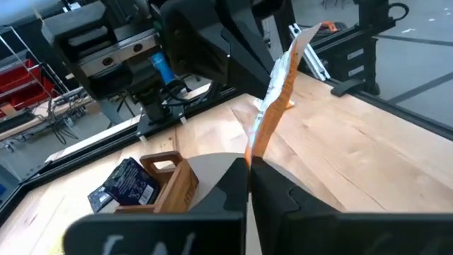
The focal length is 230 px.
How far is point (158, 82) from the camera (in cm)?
52.1
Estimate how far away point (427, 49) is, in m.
2.009
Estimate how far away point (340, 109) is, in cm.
38.0
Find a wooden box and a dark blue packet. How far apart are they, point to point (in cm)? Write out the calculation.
Wooden box: at (177, 179), depth ≈ 30.3 cm
Dark blue packet: at (132, 188), depth ≈ 31.4 cm
Offset across the image ≈ 6.6 cm
Depth offset = 31.4 − 30.3 = 1.1 cm
Straight-line distance = √(offset across the image² + depth offset²) = √(6.6² + 1.1²) = 6.7 cm
